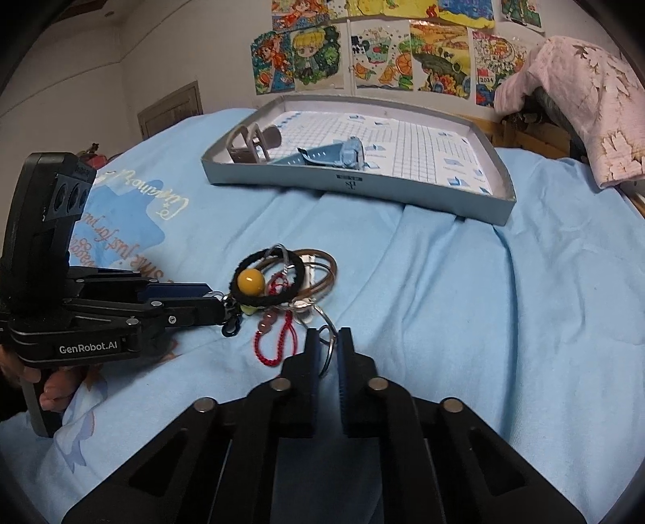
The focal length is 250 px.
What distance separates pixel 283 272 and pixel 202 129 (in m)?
0.354

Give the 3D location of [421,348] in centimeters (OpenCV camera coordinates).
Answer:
(4.3, 3.4, 10.2)

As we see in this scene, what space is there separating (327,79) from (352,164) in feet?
3.507

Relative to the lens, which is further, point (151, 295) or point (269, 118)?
point (269, 118)

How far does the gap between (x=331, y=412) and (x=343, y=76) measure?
48.63 inches

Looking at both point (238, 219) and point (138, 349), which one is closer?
point (138, 349)

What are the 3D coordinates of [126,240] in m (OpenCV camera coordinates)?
(-0.212, -0.034, 0.202)

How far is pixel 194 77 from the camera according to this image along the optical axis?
3.490ft

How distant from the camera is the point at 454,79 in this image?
2.281 ft

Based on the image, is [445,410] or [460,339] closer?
[445,410]

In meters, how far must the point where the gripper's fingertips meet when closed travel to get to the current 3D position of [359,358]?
0.037

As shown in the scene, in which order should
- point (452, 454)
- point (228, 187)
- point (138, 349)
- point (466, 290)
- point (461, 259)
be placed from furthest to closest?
point (228, 187), point (461, 259), point (466, 290), point (138, 349), point (452, 454)

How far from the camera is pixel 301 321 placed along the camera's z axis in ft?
0.445

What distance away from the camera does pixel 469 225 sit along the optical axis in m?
0.188

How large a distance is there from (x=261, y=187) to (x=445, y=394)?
0.830ft

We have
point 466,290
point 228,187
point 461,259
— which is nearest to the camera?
point 466,290

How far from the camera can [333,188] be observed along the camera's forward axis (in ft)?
0.746

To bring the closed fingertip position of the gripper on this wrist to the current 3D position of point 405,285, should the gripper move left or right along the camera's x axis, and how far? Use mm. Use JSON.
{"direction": "right", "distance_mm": 42}

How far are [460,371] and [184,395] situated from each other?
132 millimetres

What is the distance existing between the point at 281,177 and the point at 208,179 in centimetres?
10.7

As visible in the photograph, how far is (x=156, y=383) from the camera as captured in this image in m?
0.106

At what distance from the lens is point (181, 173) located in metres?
0.286

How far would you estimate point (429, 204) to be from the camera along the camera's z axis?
20.7 centimetres

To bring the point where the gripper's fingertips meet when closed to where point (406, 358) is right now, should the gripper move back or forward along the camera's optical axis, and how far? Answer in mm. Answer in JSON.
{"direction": "back", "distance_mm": 28}

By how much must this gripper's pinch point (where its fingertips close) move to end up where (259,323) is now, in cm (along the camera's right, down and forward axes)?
(-3.9, -0.7, 0.8)

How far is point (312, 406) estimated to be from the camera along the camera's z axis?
2.81 inches

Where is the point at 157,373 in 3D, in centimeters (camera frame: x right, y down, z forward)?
(-9.8, 5.9, 11.2)
